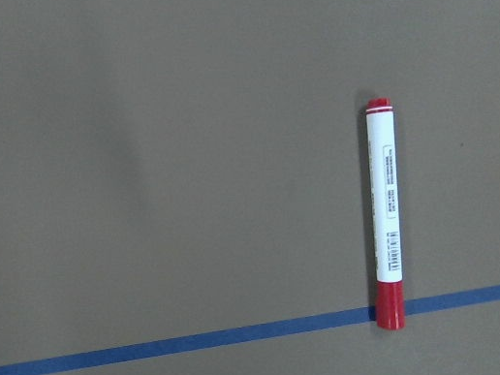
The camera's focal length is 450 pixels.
Please work out how wide the red cap at pixel <389, 304> is. -> 0.7 inches
What's the real length of the red cap at pixel <389, 304>, longest dimension? -> 1.2 inches
